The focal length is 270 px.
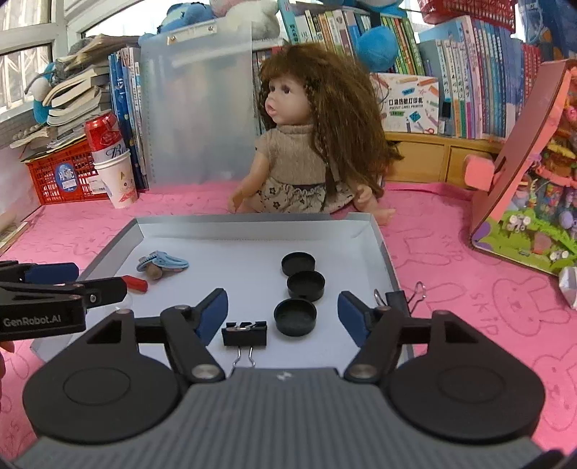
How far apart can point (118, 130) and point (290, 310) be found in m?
0.425

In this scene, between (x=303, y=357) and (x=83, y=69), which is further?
(x=83, y=69)

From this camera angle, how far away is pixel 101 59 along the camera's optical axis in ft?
1.177

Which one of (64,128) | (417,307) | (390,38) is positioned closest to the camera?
(417,307)

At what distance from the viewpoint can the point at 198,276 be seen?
267 mm

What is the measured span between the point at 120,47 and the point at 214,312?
1.829 feet

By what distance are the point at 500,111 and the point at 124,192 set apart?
727mm

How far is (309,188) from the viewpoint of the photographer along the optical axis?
358 mm

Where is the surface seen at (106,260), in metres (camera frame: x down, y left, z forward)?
(0.036, 0.208, 0.262)

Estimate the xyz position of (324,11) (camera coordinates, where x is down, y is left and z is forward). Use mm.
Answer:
(-380, -68, 352)

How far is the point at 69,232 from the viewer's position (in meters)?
0.378

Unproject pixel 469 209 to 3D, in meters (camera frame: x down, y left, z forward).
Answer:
(-0.030, -0.284, 0.344)

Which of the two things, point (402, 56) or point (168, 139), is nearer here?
point (402, 56)

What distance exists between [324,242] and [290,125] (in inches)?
5.97

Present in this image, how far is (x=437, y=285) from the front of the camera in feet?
0.762

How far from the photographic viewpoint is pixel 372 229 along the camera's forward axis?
0.916 feet

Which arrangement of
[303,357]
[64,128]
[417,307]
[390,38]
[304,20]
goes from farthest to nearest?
[64,128] > [304,20] > [390,38] > [417,307] > [303,357]

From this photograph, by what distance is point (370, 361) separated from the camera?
0.198 feet

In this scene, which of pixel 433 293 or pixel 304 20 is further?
pixel 304 20

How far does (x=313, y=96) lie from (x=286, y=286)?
21.1 centimetres

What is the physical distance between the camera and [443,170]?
39.0cm

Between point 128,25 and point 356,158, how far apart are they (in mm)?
855

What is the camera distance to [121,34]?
0.575m
